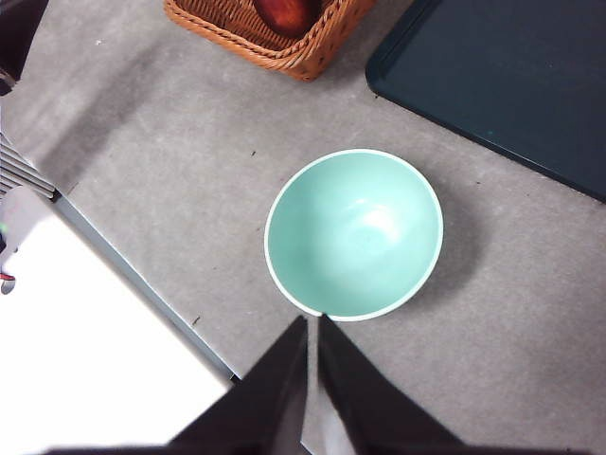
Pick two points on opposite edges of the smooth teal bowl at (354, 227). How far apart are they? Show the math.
Real span ≈ 11.9 cm
Opposite edges: (353, 150), (353, 319)
Span in pixels = 319 - 150 = 169 px
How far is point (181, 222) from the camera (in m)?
0.398
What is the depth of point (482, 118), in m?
0.334
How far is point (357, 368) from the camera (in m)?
0.089
